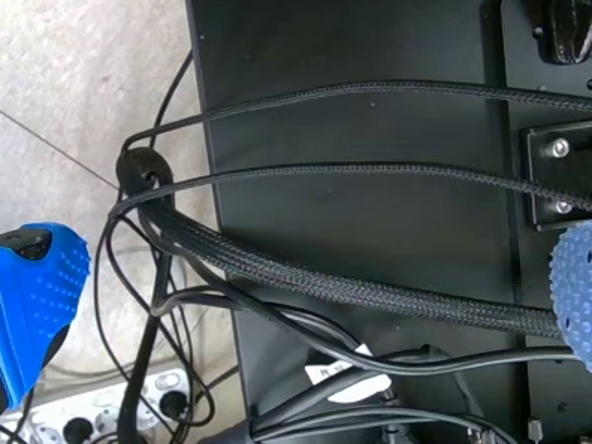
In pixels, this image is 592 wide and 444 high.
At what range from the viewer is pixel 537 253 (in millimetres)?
324

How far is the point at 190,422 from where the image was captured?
92.5 centimetres

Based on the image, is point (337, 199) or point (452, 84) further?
point (337, 199)

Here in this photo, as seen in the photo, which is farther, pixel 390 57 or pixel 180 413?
pixel 180 413

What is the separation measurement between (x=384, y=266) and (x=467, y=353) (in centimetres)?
7.1

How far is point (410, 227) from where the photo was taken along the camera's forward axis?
315 mm

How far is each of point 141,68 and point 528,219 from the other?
70.4 cm

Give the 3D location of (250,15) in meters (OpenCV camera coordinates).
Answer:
(-0.022, -0.101, 0.286)

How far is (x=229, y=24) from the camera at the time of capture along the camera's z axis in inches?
11.20

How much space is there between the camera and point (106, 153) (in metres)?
0.89

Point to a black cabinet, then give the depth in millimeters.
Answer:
[359,32], 298 millimeters

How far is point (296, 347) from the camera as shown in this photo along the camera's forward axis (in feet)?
1.01

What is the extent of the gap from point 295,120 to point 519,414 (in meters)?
0.21

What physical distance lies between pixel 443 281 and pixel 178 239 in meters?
0.14

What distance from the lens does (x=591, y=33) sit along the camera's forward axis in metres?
0.28

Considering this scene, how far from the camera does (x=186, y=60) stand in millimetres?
883

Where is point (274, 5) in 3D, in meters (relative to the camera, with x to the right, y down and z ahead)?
(-0.011, -0.106, 0.287)
